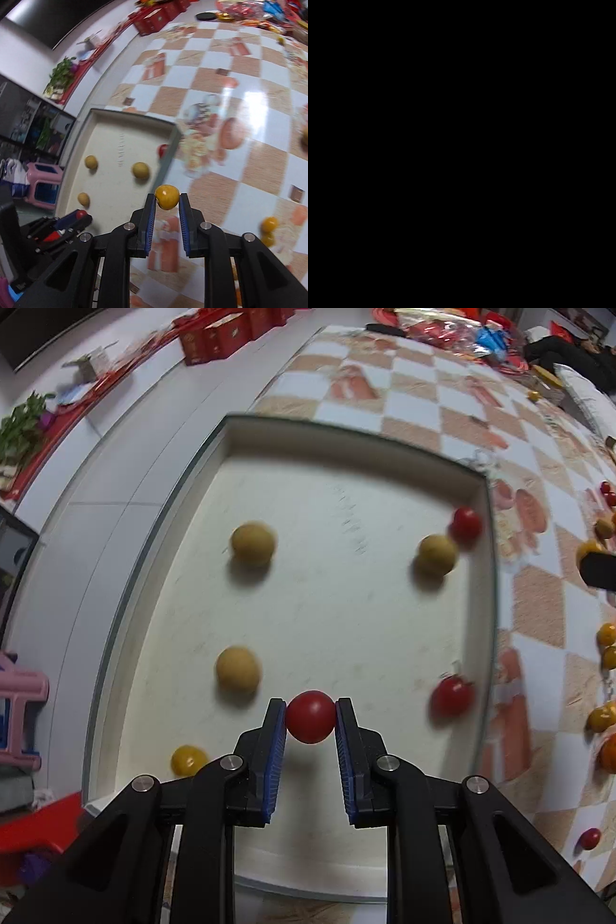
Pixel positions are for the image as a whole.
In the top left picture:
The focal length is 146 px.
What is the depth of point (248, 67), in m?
0.209
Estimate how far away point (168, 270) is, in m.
0.179
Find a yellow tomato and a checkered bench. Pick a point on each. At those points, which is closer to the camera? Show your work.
Yellow tomato: at (166, 197), depth ≈ 11.3 cm
Checkered bench: at (252, 113), depth ≈ 19.0 cm
Depths: 11.3 < 19.0
Answer: yellow tomato
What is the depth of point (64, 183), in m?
0.264
